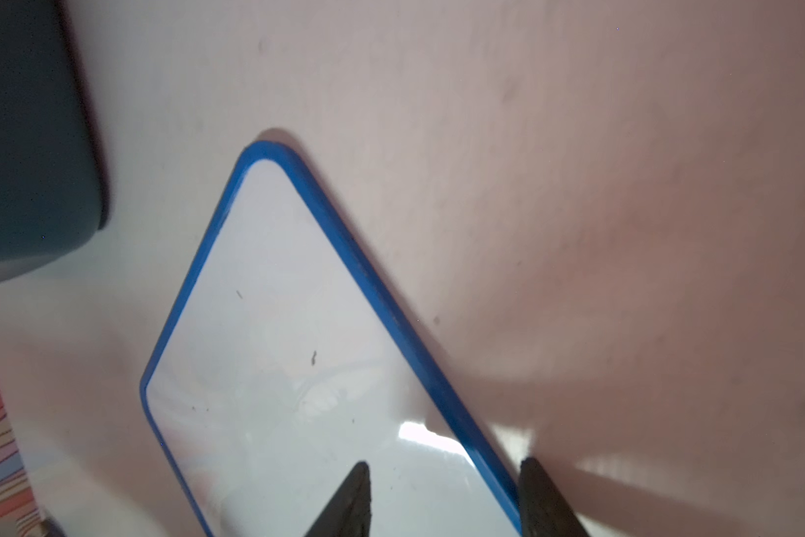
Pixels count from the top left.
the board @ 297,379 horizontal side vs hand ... left
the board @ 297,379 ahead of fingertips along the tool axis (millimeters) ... 45
